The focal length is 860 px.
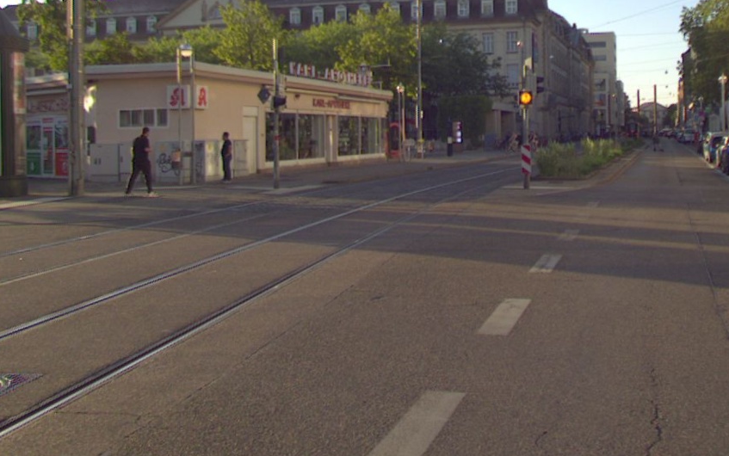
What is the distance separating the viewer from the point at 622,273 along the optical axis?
967cm

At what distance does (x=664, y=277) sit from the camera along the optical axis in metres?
9.33

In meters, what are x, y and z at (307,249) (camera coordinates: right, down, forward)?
(-0.77, 0.28, 12.21)

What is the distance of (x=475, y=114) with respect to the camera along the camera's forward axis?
3089 inches

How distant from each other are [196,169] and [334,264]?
20.2m

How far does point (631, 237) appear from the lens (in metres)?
13.3

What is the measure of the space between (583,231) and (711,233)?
6.87 ft

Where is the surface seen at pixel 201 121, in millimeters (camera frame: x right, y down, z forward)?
(-5695, -3702, 30782)

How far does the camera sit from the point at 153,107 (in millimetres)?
30508

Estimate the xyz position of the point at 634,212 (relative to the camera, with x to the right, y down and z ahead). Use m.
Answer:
(5.88, -0.33, 18.26)

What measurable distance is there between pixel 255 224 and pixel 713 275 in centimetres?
931

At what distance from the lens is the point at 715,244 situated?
12.1 metres

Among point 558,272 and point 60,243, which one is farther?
point 60,243

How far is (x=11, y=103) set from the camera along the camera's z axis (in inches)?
975

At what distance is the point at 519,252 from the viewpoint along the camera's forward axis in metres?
11.5

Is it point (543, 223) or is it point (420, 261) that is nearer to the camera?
point (420, 261)

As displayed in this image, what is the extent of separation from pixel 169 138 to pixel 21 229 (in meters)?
13.3

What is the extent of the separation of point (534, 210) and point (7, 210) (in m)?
13.3

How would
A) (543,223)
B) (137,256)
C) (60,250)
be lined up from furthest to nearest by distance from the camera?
(543,223), (60,250), (137,256)

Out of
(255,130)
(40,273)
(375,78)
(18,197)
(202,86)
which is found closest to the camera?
(40,273)

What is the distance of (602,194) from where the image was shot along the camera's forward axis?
24.6 m

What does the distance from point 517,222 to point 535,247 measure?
12.8 ft

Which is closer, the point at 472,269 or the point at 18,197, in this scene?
the point at 472,269
